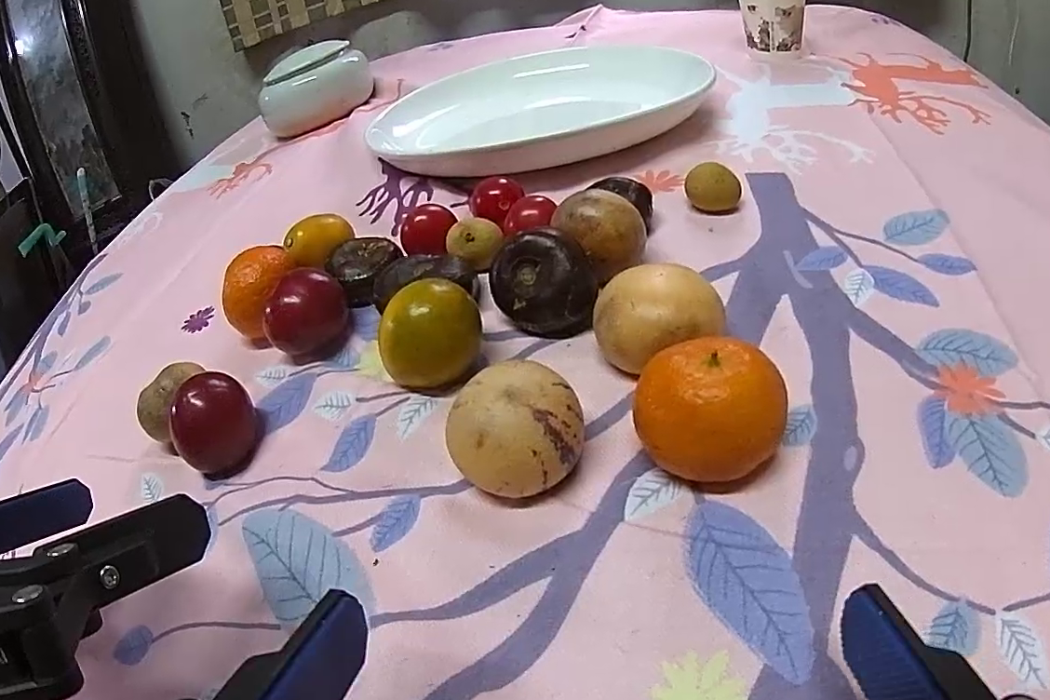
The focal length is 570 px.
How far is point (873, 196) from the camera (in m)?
0.26
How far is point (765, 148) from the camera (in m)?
0.31
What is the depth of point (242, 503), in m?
0.18
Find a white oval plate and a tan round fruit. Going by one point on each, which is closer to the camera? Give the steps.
White oval plate: pixel (569, 104), depth ~ 38.9 cm
Tan round fruit: pixel (512, 428), depth ~ 15.3 cm
Comparison: 15.3 < 38.9
Closer: tan round fruit
